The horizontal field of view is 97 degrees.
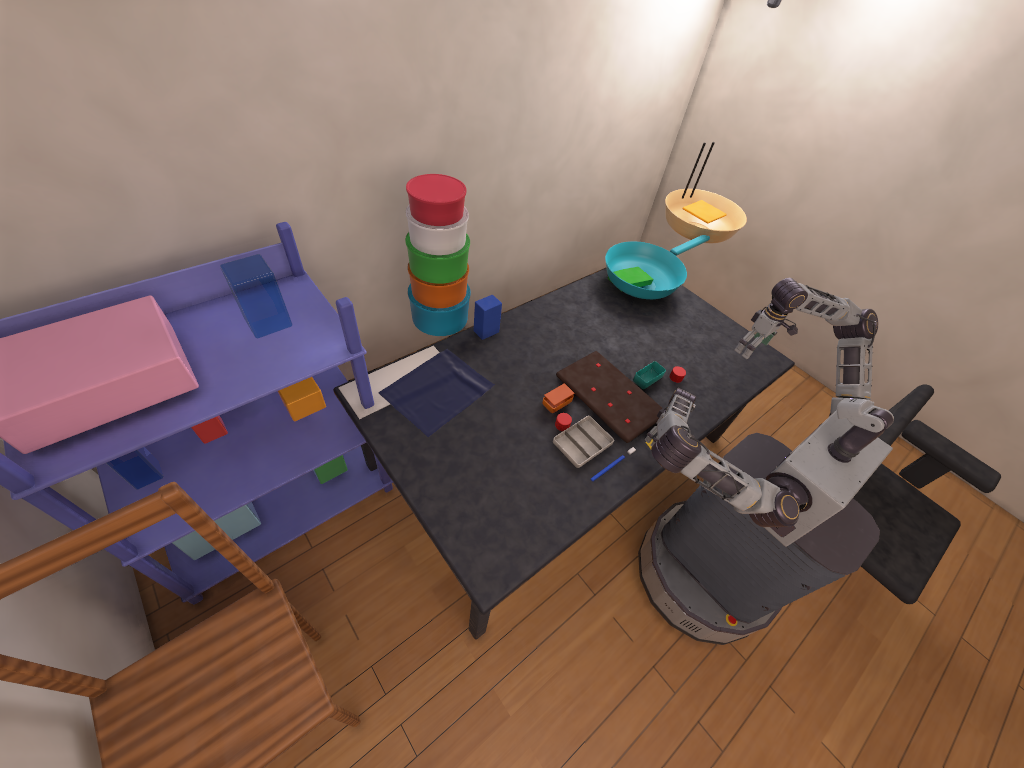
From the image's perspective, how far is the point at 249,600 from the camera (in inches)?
54.79

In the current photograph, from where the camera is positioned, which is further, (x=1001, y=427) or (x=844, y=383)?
(x=1001, y=427)

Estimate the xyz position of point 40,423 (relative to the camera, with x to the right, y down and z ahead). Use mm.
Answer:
(-1204, 101, 1155)

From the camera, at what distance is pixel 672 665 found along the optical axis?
196.0 cm

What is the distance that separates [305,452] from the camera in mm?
1848

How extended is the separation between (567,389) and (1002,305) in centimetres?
232.6

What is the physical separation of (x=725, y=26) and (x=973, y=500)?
10.462 feet

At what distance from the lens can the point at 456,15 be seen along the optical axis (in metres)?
1.809

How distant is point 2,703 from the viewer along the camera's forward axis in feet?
3.354

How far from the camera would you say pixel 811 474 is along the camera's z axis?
1.303m

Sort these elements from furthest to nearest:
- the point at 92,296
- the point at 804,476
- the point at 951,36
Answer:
the point at 951,36 > the point at 92,296 > the point at 804,476

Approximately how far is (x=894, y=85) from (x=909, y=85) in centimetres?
6.3

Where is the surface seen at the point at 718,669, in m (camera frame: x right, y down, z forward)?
(0.899, 1.242, 1.968)

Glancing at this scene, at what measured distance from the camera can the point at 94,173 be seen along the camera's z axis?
144.5cm

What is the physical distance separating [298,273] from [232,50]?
71.9 cm

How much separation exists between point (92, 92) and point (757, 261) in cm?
348.2

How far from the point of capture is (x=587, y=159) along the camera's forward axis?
2827mm

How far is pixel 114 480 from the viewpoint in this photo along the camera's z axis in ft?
5.562

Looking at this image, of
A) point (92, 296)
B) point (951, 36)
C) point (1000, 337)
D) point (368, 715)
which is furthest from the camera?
point (1000, 337)

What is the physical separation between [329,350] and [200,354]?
403 millimetres

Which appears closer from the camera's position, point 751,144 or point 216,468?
point 216,468

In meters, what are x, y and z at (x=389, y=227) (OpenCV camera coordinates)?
(-0.611, -0.781, 2.255)
